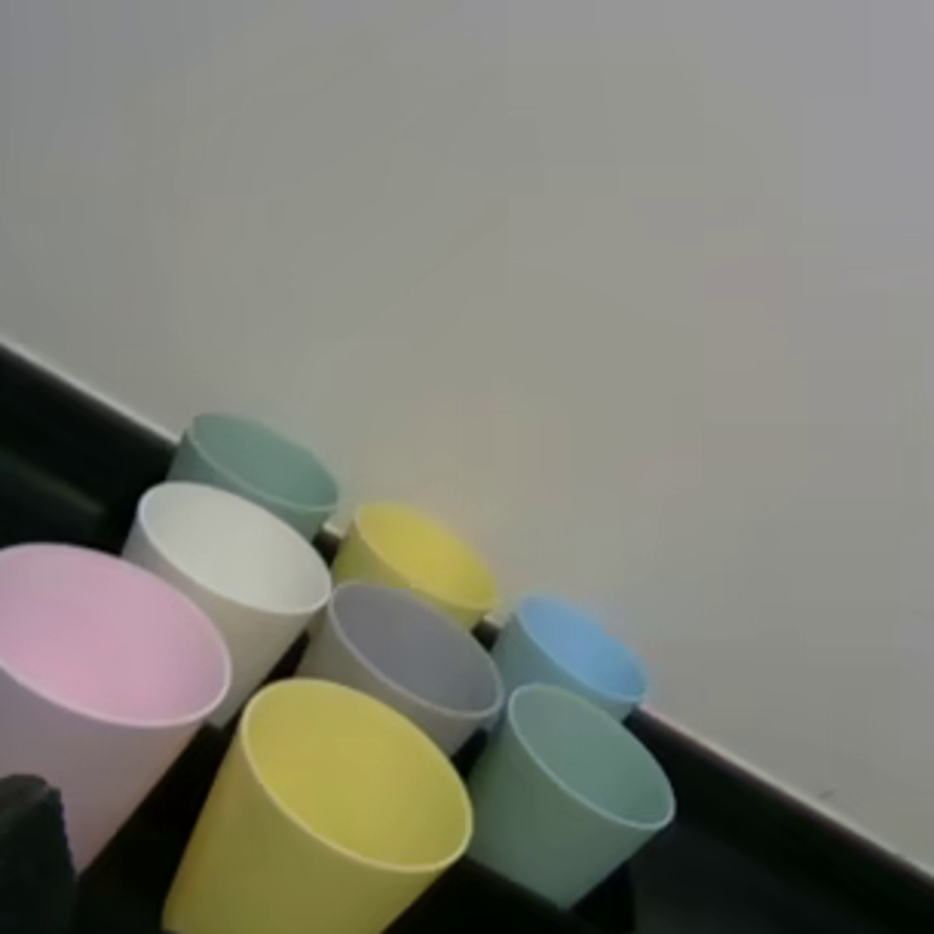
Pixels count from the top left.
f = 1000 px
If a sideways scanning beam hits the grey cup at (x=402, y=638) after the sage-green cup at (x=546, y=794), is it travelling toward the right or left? Left.
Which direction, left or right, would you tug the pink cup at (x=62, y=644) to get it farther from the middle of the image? Left.
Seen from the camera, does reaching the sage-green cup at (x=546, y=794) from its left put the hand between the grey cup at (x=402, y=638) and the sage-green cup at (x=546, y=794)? Yes.
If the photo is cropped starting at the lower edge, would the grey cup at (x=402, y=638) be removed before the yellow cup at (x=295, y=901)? No.
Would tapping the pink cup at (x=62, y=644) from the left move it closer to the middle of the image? Yes.
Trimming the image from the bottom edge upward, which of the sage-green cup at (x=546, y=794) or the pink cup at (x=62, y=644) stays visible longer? The pink cup.
